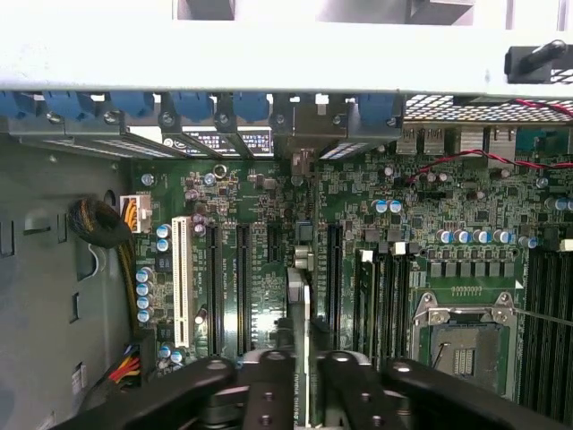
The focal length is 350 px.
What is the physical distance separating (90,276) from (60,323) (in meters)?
0.031

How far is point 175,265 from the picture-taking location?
22.9 cm

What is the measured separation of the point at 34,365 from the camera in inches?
5.99

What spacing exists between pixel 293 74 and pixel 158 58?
0.033m

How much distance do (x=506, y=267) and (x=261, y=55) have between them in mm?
233

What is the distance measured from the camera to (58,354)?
16.9 cm

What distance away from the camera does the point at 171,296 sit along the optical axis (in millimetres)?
241

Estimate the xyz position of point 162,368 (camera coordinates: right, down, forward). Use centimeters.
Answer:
(-8.5, 10.3, 24.1)

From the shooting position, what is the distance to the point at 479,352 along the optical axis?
25.0 centimetres

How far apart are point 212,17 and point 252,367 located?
223 mm

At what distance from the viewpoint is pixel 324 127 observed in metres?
0.129

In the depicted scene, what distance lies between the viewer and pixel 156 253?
0.238 meters

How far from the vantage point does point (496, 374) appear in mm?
252

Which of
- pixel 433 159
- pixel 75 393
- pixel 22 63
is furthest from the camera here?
pixel 433 159

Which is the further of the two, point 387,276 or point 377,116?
point 387,276

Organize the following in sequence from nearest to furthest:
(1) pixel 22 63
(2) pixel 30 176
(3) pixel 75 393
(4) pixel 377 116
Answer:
(1) pixel 22 63
(4) pixel 377 116
(2) pixel 30 176
(3) pixel 75 393

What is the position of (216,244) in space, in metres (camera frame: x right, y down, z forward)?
(-0.046, 0.017, 0.235)

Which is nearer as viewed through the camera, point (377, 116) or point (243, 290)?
point (377, 116)

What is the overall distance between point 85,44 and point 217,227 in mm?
154

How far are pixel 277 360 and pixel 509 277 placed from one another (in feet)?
0.706

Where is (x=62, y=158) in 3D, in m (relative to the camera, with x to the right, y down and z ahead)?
(-0.109, -0.030, 0.170)

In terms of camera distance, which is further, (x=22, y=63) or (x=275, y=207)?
(x=275, y=207)

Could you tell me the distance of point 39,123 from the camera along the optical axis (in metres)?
0.125
